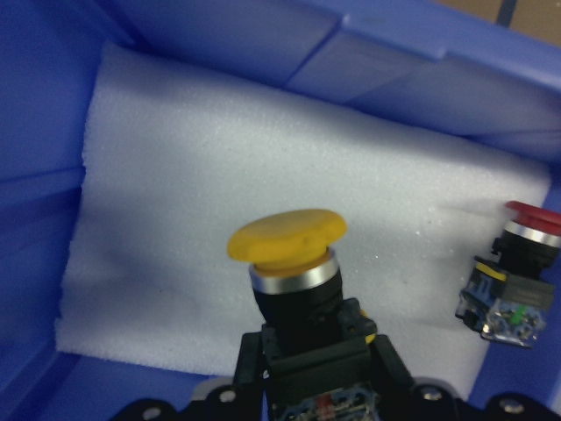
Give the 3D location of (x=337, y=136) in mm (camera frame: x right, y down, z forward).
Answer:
(30, -41, 223)

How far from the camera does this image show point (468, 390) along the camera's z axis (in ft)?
0.860

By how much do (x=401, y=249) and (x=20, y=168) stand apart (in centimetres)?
19.2

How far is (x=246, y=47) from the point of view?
0.157m

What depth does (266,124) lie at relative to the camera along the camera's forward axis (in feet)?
0.715

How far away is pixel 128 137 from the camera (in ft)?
0.690

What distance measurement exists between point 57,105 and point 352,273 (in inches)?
6.75

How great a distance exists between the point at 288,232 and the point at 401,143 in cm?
11.8

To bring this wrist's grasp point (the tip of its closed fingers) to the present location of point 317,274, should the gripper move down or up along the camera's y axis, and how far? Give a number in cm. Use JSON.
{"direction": "up", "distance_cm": 3.7}

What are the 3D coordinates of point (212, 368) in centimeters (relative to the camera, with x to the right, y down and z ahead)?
(-4.1, 9.2, 23.8)

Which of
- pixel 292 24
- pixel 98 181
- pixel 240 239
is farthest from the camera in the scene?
pixel 98 181

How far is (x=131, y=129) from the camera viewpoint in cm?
21.0

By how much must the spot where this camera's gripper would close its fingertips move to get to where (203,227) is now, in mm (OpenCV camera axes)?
(-56, -49, 64)

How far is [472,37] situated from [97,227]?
0.630 feet

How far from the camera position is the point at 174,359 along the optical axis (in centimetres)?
23.4

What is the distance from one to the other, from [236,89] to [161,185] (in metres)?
0.065

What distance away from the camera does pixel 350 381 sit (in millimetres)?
132

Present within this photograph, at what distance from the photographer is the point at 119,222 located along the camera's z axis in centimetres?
21.8

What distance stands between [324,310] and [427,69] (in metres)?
0.085

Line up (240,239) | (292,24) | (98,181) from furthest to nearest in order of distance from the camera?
(98,181)
(240,239)
(292,24)

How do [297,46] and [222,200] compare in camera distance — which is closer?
[297,46]

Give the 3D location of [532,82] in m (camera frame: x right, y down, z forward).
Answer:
(0.073, -0.038, 0.119)

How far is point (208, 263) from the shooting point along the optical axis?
8.99 inches

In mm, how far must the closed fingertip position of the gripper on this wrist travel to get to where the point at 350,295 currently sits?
85

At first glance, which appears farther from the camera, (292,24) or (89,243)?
(89,243)

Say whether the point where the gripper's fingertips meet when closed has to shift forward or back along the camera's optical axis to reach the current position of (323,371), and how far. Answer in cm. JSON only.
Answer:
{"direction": "back", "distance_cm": 3.0}

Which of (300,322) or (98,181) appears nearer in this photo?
(300,322)
